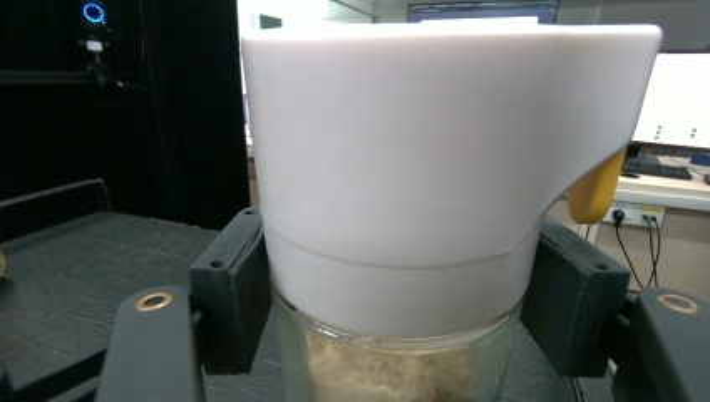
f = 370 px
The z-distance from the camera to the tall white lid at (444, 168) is 48 mm.
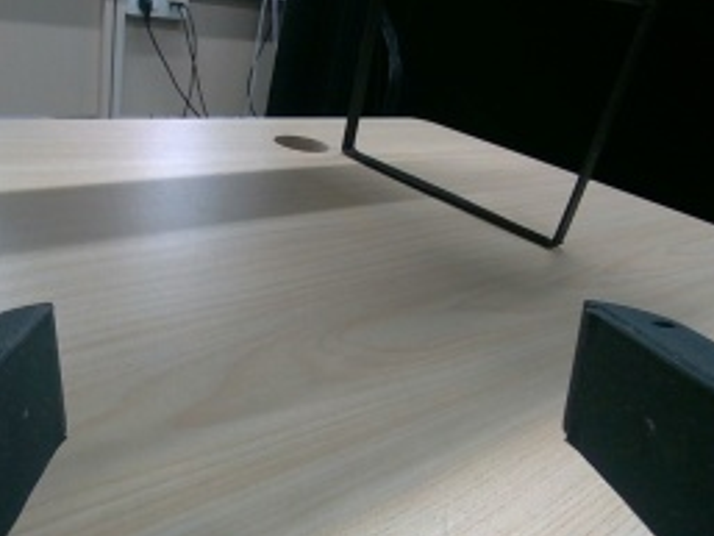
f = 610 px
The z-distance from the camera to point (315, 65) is 1733 mm.
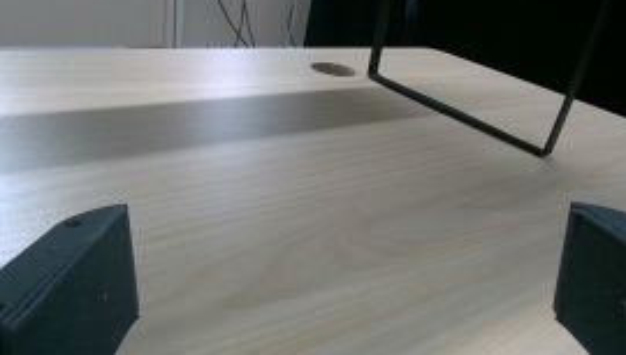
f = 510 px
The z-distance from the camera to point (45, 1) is 1293 mm.
